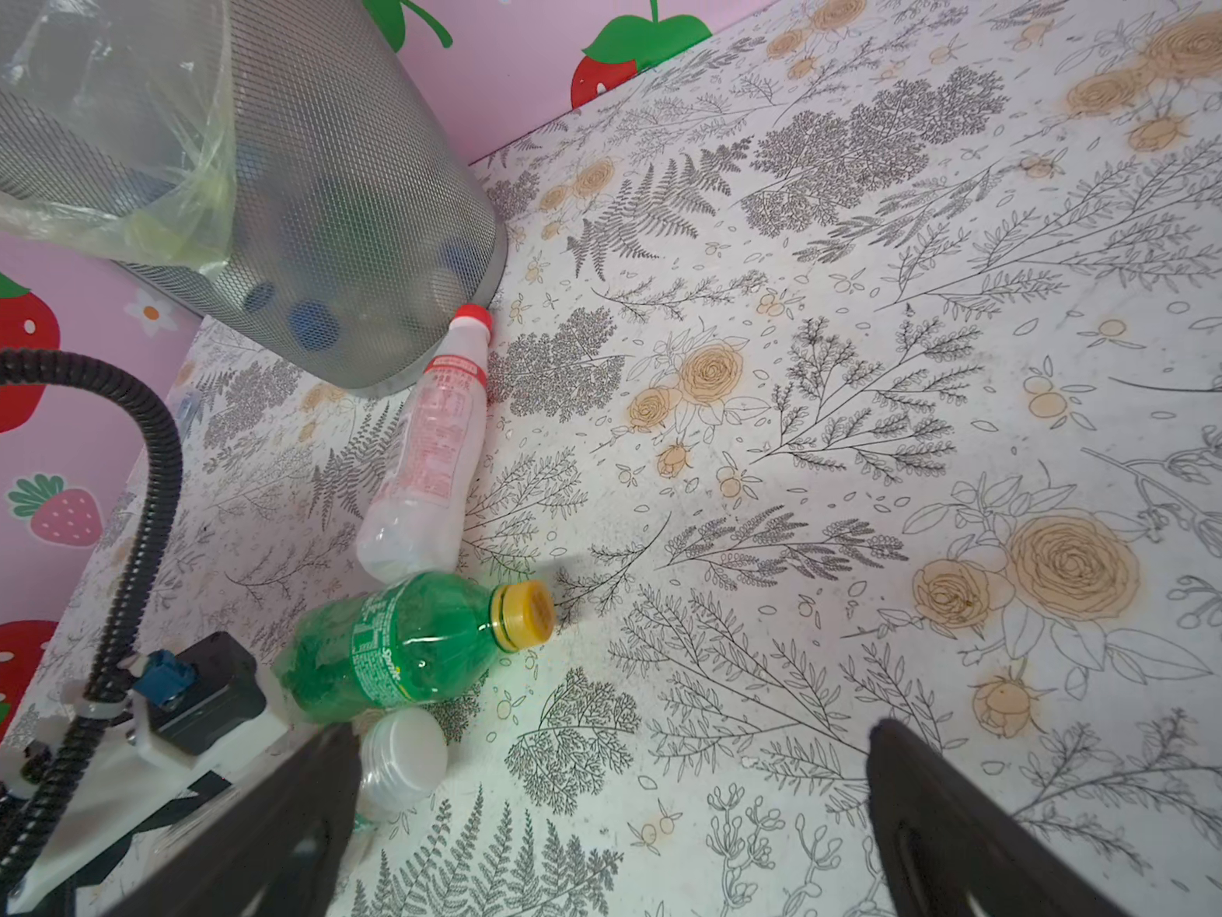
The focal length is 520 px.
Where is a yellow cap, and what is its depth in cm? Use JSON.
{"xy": [524, 615], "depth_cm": 25.2}
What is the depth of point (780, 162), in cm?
35.8
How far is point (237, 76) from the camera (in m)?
0.270
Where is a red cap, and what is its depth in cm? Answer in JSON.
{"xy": [474, 313], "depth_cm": 41.5}
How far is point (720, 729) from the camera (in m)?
0.229
